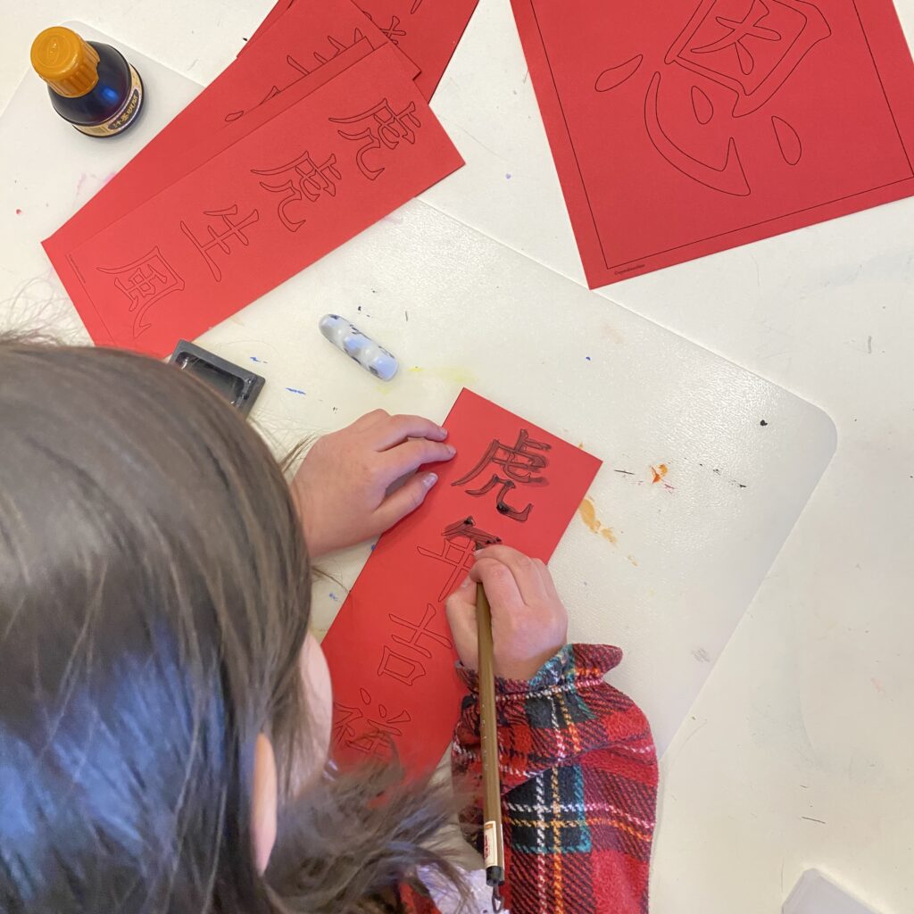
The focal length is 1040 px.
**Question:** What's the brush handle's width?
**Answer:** 0.007 meters

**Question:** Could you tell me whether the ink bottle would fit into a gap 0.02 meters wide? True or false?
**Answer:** false

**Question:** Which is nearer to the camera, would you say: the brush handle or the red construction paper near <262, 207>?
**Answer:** the brush handle

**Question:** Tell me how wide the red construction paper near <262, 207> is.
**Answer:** 0.088 meters

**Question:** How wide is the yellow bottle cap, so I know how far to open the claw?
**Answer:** 0.032 meters

